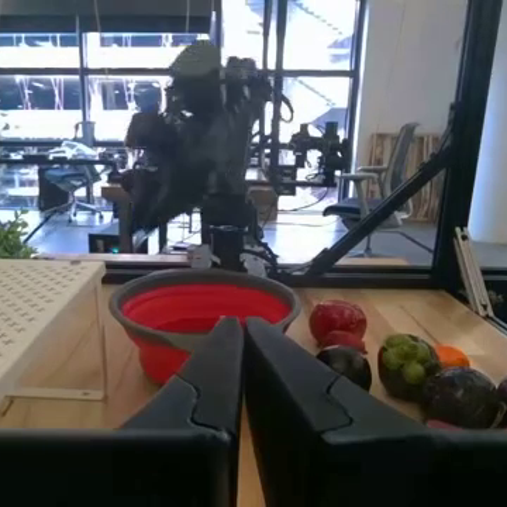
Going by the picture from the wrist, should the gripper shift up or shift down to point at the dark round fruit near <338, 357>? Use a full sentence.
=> Judging by the wrist camera, the tool tip reaches alignment with the dark round fruit near <338, 357> by moving down.
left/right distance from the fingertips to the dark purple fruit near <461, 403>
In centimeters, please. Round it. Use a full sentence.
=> Lining my fingers up with the dark purple fruit near <461, 403> takes a sideways move of 20 centimetres to the right.
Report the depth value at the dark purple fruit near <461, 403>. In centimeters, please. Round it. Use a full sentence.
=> Seen from the camera, the dark purple fruit near <461, 403> lies at a depth of 37 centimetres.
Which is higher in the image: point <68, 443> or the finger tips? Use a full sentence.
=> In the image, the finger tips appear higher than point <68, 443>.
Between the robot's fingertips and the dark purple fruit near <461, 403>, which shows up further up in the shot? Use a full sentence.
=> The robot's fingertips are further up in the shot.
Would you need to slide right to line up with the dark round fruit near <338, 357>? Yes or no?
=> yes
